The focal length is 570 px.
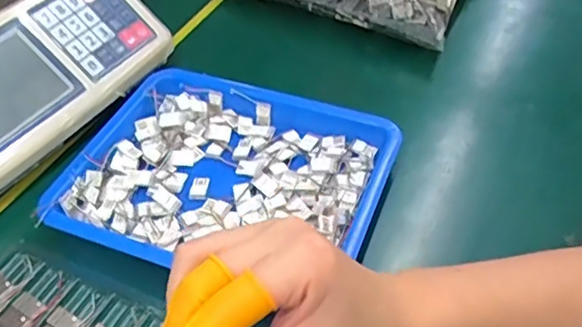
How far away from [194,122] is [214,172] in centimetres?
5.1

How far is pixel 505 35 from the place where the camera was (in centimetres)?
54.2

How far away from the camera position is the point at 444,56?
0.515 meters

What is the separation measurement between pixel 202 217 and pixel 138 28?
0.190 metres

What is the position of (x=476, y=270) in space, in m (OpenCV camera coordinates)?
(0.096, 0.055, 0.293)

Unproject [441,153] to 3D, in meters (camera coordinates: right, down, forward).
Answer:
(0.116, -0.008, 0.439)

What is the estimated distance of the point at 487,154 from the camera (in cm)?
45.2

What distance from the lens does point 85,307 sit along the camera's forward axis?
1.151ft

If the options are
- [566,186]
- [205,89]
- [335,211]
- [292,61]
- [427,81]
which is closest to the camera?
[335,211]

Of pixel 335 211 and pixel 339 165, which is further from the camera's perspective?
pixel 339 165

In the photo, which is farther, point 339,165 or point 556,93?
point 556,93

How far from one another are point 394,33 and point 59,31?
0.938 ft

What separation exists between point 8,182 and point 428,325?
1.026ft

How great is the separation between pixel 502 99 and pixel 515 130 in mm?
34

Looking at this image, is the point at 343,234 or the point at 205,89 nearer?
the point at 343,234

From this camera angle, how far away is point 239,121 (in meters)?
0.459

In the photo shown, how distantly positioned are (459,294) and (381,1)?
0.310 m

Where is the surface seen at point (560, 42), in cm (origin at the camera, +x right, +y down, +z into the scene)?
(25.1, -11.3, 52.9)

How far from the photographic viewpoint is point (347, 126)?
1.428 feet

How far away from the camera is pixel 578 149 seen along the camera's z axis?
17.42 inches

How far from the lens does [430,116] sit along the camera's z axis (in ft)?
1.520

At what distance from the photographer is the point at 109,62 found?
0.463m

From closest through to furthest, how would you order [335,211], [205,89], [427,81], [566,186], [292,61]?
[335,211], [566,186], [205,89], [427,81], [292,61]
